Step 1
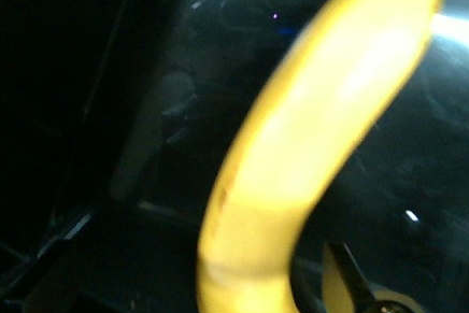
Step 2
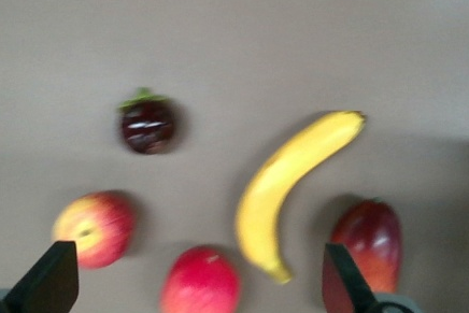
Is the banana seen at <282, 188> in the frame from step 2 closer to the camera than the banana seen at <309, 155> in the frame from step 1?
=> No.
